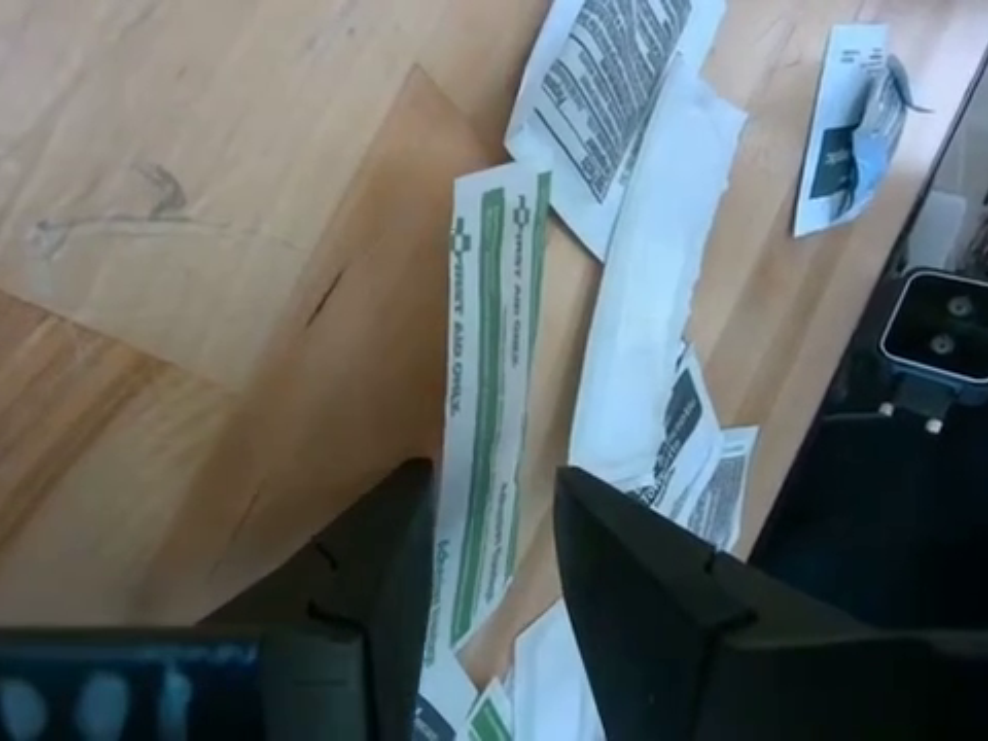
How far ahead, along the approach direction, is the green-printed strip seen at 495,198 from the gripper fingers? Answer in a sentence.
The forward offset of the green-printed strip seen at 495,198 from the gripper's fingertips along the tool axis is 9 millimetres.
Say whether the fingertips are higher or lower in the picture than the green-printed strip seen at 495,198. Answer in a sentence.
In the picture, the fingertips appear lower than the green-printed strip seen at 495,198.
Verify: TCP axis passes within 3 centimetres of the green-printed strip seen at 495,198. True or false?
False
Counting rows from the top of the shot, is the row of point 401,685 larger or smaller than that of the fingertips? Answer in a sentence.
The row number is larger for point 401,685.
